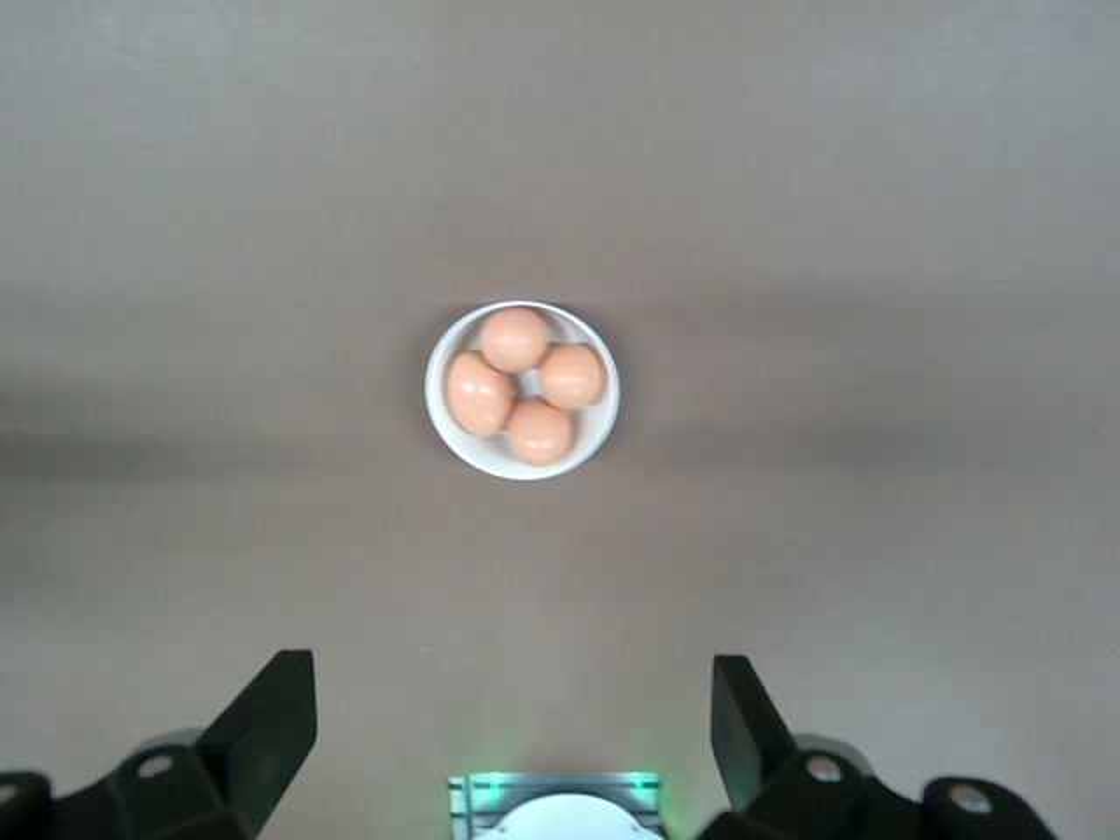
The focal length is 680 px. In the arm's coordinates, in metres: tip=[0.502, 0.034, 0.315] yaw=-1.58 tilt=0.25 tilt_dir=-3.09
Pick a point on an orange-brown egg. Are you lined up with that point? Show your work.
Orange-brown egg: at (543, 433)
Where the gripper would land: (534, 362)
Offset right in the picture ≈ 0.004 m
Offset up in the picture ≈ -0.046 m
Picture right, in the arm's axes = (cos(yaw), sin(yaw)) = (cos(-1.58), sin(-1.58)) = (-0.009, -1.000)
Picture up, in the arm's axes = (-sin(yaw), cos(yaw)) = (1.000, -0.009)
Move = offset right × picture right + offset up × picture up = 0.004 × (-0.009, -1.000) + (-0.046) × (1.000, -0.009) = (-0.046, -0.004) m
Target = tip + move = (0.502, 0.034) + (-0.046, -0.004) = (0.456, 0.030) m
Length of the move = √((-0.046)² + (-0.004)²) = 0.046 m
Lined up (within 0.02 m)? 0.046 ≥ 0.02, so no
